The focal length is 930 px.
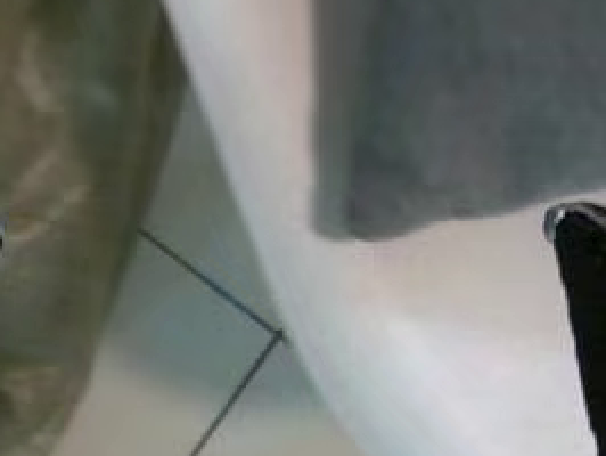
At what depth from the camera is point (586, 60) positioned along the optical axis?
20.7cm

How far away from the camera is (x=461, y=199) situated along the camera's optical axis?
0.759ft

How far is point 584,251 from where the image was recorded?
0.110m

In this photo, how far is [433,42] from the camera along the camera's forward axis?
218mm

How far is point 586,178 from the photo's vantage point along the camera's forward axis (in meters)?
0.222

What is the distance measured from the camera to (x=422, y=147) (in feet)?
0.748

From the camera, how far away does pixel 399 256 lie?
0.840 feet

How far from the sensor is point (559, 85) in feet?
0.693

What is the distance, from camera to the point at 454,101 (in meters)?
0.220

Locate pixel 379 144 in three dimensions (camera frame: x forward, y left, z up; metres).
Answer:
(0.235, -0.019, 0.021)

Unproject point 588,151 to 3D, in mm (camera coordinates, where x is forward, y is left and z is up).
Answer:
(217, -65, 18)

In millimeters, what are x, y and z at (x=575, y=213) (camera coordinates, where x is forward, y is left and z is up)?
(116, -33, 2)

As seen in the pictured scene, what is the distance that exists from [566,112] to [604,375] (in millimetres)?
118
